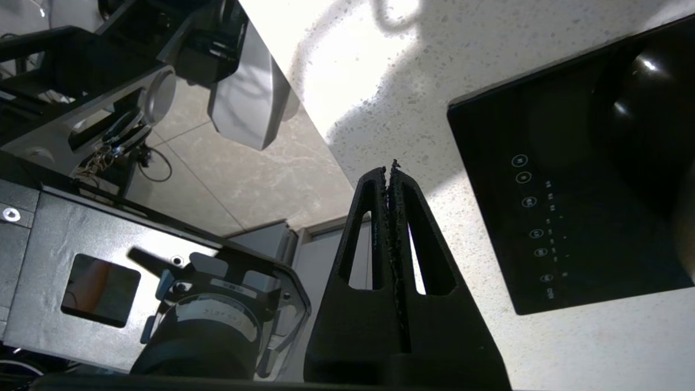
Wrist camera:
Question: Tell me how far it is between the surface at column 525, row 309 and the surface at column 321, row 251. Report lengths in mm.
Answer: 1017 millimetres

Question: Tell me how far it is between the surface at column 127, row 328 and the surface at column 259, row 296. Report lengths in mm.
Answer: 124 millimetres

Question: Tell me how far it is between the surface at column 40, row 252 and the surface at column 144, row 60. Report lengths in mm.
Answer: 474 millimetres

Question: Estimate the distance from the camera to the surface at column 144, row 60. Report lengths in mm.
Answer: 661 millimetres

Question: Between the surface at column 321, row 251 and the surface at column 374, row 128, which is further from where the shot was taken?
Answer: the surface at column 321, row 251

